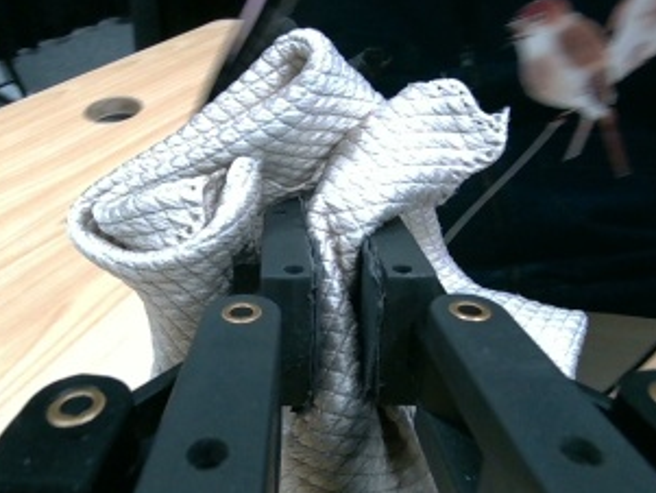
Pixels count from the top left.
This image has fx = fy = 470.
Where along the depth axis is the surface at x=38, y=227, counting from the camera? Use centimetres. In camera coordinates, the surface at x=38, y=227 has a depth of 28.9 cm.
How far from the camera would you say the surface at x=460, y=110 is? Use centimetres. The range from the camera to the surface at x=460, y=110 is 9.9 cm.
In this image, is the surface at x=221, y=374 over 2.8 cm away from the camera? yep
What is the Euclidean distance between the surface at x=402, y=448 and the surface at x=38, y=227? Use centimetres. The actual distance between the surface at x=402, y=448 and the surface at x=38, y=227 is close to 28.6 cm.
depth from camera for the surface at x=334, y=145
Use centimetres. The photo places the surface at x=334, y=145 at a depth of 10.4 cm.
camera to the surface at x=92, y=234 distance pls
Use centimetres. The camera sees the surface at x=92, y=234 at a depth of 9.7 cm.
Calculate the distance from the surface at x=347, y=271 to the surface at x=460, y=110. Use centimetres. The distance from the surface at x=347, y=271 to the surface at x=460, y=110 is 4.1 cm.
How far from the camera would you say the surface at x=402, y=448 is? Use centimetres. The distance between the lens and the surface at x=402, y=448 is 9.2 cm.
